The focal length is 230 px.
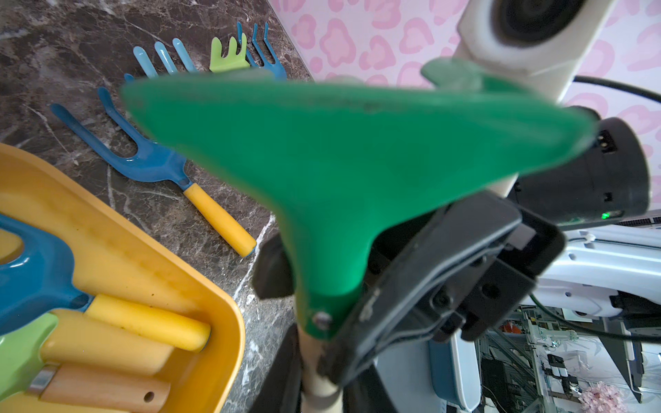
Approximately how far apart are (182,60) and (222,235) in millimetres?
215

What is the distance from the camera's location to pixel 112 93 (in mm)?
238

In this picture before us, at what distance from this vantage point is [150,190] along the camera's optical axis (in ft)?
0.801

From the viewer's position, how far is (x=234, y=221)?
0.283 meters

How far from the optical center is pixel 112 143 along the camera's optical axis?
23.0 cm

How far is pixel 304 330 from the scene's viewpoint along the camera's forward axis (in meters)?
0.067

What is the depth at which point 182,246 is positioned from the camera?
25.5 cm

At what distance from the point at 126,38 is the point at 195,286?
0.269m

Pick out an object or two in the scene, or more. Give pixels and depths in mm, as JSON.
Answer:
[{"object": "blue fork", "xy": [154, 165], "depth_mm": 242}]

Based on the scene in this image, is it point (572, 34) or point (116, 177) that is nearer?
point (572, 34)

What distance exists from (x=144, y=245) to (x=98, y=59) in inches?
7.98

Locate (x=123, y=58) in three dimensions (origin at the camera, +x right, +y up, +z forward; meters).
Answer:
(-0.217, 0.150, 0.251)

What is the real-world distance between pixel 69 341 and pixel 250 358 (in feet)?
0.552

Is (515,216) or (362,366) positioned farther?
(515,216)

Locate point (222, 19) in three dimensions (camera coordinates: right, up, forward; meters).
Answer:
(-0.157, 0.274, 0.362)

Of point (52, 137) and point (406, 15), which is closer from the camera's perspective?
point (52, 137)

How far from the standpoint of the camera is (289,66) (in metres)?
0.470

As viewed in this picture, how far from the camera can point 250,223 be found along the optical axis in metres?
0.320
